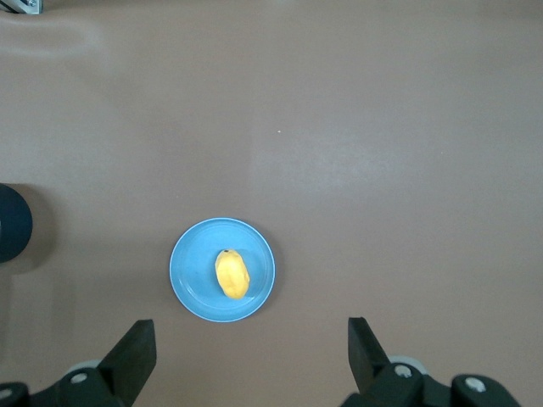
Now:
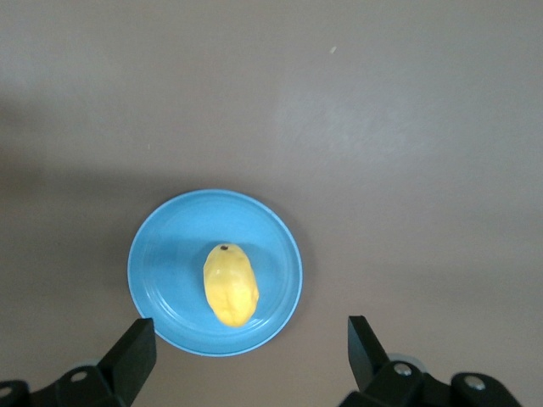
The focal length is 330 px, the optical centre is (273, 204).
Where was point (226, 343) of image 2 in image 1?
[232, 313]
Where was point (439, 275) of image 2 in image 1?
[359, 257]
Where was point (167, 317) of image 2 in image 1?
[195, 300]
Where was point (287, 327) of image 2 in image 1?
[270, 300]
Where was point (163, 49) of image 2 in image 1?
[182, 142]
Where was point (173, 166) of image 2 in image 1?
[192, 207]
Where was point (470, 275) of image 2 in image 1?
[378, 256]
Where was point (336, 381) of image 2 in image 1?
[305, 334]
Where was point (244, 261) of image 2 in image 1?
[238, 257]
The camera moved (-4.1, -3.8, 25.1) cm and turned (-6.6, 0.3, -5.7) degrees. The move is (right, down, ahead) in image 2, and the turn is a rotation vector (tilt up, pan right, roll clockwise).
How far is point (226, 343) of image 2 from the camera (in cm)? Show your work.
Match in image 1: (232, 313)
Lens distortion: small
Corrected for the turn = (232, 313) rotated by (6.6, -0.3, 5.7) degrees = (223, 268)
Shift in y = 268 - 343 = -75 px
Pixels from centre = 268 - 204 = 64 px
Depth = (focal length * move down - pixels from centre * move ahead) / shift = (330 * (-3.8) - 64 * 25.1) / (-75) = (-1254 - 1606.4) / (-75) = -2860.4 / (-75) = 38.1 cm
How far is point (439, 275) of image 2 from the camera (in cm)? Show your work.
Match in image 1: (359, 257)
Lens distortion: small
Corrected for the turn = (359, 257) rotated by (6.6, -0.3, 5.7) degrees = (352, 227)
Shift in x = 352 - 439 = -87 px
Pixels from centre = 352 - 273 = 79 px
Depth = (focal length * move right - pixels from centre * move ahead) / shift = (330 * (-4.1) - 79 * 25.1) / (-87) = (-1353 - 1982.9) / (-87) = -3335.9 / (-87) = 38.3 cm
